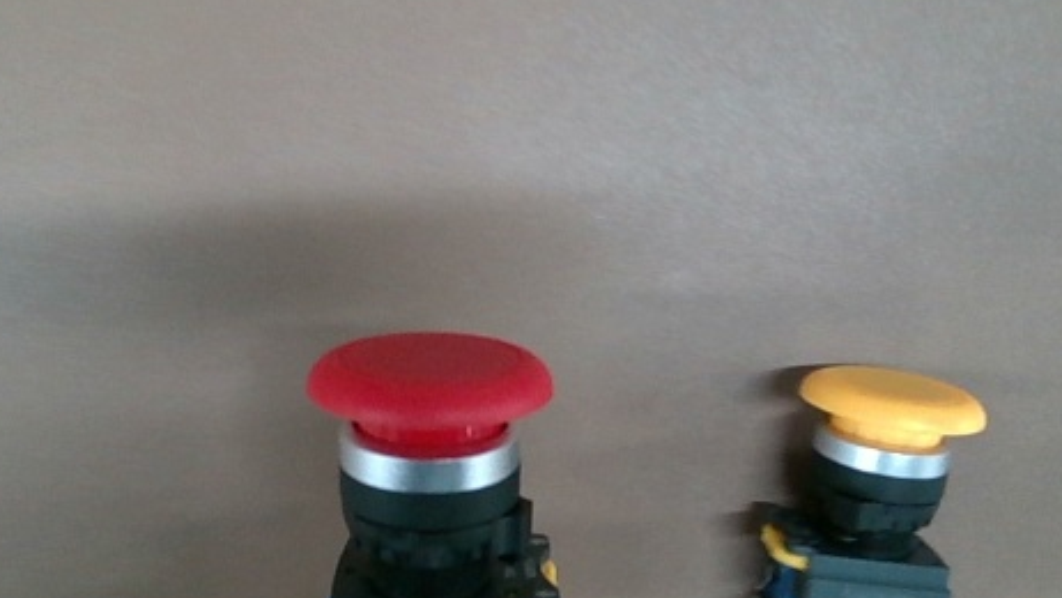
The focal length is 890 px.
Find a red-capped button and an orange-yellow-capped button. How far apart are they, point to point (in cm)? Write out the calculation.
Red-capped button: at (426, 394), depth ≈ 13.4 cm
Orange-yellow-capped button: at (886, 408), depth ≈ 19.2 cm
Gap across the image ≈ 9.6 cm
Depth gap = 19.2 - 13.4 = 5.8 cm
Straight-line distance = √(gap across the image² + depth gap²) = √(9.6² + 5.8²) = 11.2 cm
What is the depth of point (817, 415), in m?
0.221
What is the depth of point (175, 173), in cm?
21.7
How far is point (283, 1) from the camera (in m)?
0.210
